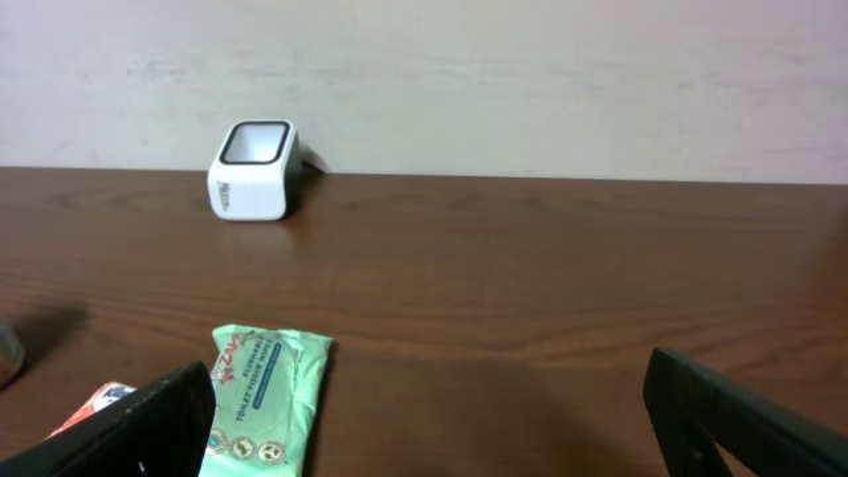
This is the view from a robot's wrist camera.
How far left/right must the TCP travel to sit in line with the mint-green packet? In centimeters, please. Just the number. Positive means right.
-9.5
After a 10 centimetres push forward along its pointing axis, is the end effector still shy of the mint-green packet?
Yes.
